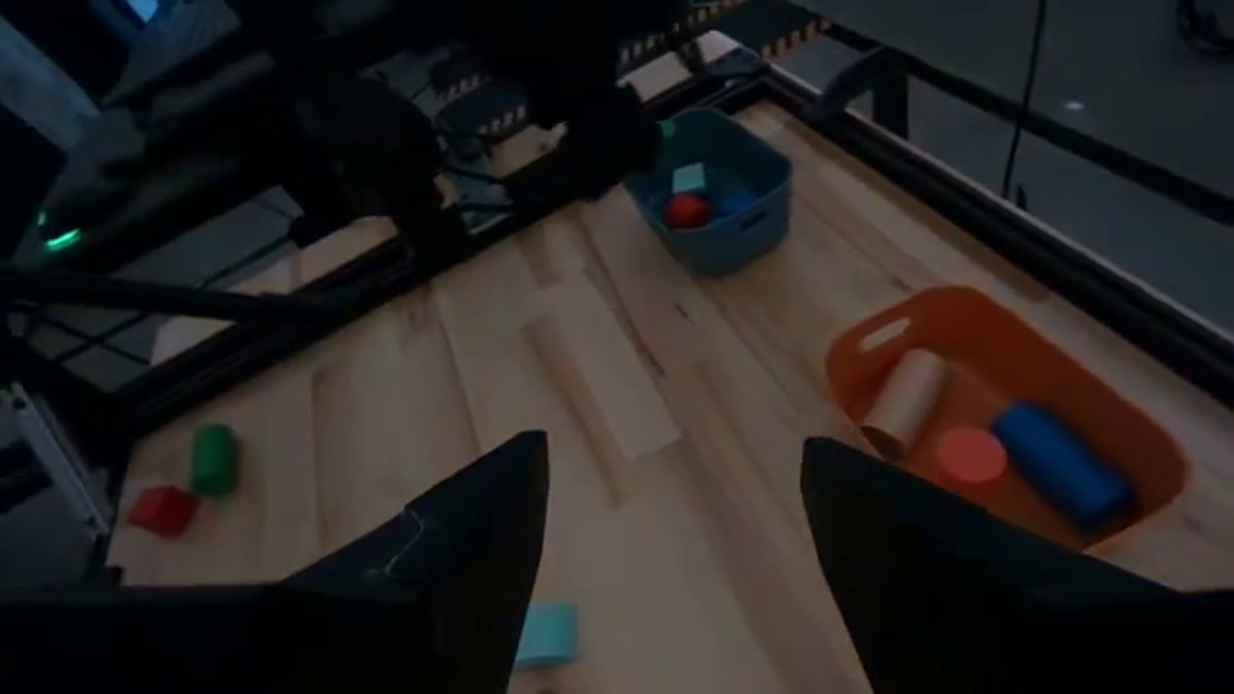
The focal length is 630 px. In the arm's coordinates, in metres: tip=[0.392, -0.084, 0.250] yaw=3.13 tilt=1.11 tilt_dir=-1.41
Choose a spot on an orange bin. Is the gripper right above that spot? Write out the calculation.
Orange bin: pixel (1003, 413)
Spot straight below the gripper: below the picture
Error right in the picture ≈ 0.121 m
Error up in the picture ≈ 0.137 m
Picture right, in the arm's axes = (cos(yaw), sin(yaw)) = (cos(3.13), sin(3.13)) = (-1.000, 0.012)
Picture up, in the arm's axes = (-sin(yaw), cos(yaw)) = (-0.012, -1.000)
Move = error right × picture right + error up × picture up = 0.121 × (-1.000, 0.012) + 0.137 × (-0.012, -1.000) = (-0.123, -0.136) m
Goal = tip + move = (0.392, -0.084) + (-0.123, -0.136) = (0.269, -0.220) m
Length of the move = √((-0.123)² + (-0.136)²) = 0.183 m
Lined up (within 0.02 m)? 0.183 ≥ 0.02, so no
